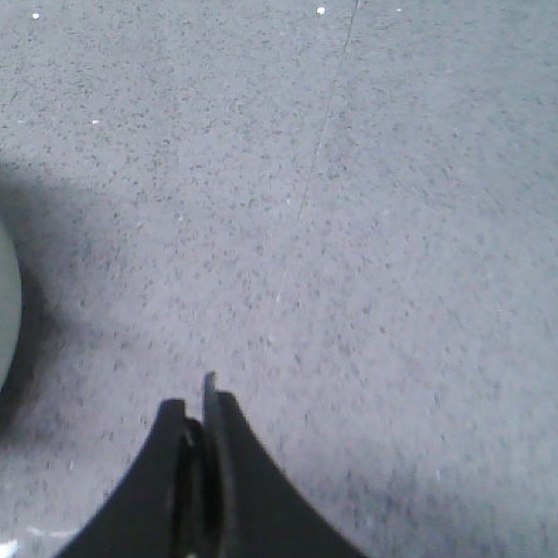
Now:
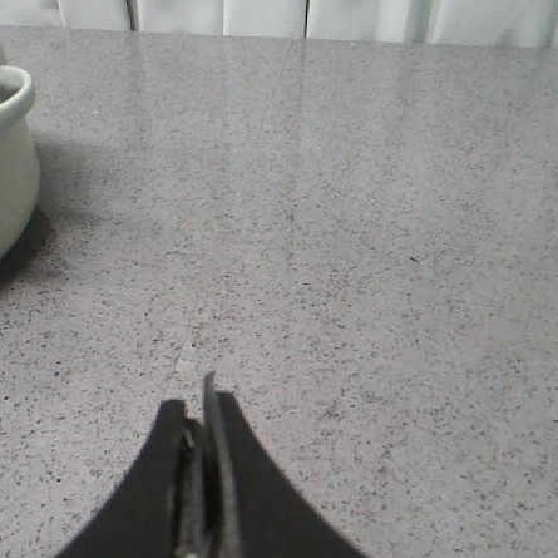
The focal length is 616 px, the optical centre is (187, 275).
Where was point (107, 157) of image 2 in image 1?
[110, 214]
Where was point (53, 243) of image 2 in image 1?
[41, 382]
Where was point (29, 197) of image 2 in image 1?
[4, 355]
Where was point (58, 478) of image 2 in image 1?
out of view
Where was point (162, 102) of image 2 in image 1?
[183, 104]
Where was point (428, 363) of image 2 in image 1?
out of view
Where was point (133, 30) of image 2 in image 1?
out of view
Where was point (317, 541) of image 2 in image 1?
on the gripper
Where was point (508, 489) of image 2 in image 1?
out of view
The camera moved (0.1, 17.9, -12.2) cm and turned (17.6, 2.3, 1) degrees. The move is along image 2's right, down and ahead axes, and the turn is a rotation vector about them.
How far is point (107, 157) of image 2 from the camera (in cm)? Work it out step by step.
Same point in image 1: (110, 214)
Lens distortion: small
With the camera's turn undone = (110, 214) rotated by (-17.6, -2.3, -1) degrees = (84, 407)
Disparity in y = 407 - 157 = 250 px
Pixels from centre = 407 - 275 = 132 px
Depth = (focal length * move down - pixels from centre * move ahead) / disparity = (616 * 17.9 - 132 * (-12.2)) / 250 = (11026.4 - (-1610.4)) / 250 = 12636.8 / 250 = 50.5 cm
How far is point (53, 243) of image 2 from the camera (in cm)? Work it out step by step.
Same point in image 1: (41, 382)
Lens distortion: small
With the camera's turn undone = (41, 382) rotated by (-17.6, -2.3, -1) degrees = (0, 601)
Disparity in y = 601 - 243 = 358 px
Pixels from centre = 601 - 275 = 326 px
Depth = (focal length * move down - pixels from centre * move ahead) / disparity = (616 * 17.9 - 326 * (-12.2)) / 358 = (11026.4 - (-3977.2)) / 358 = 15003.6 / 358 = 41.9 cm
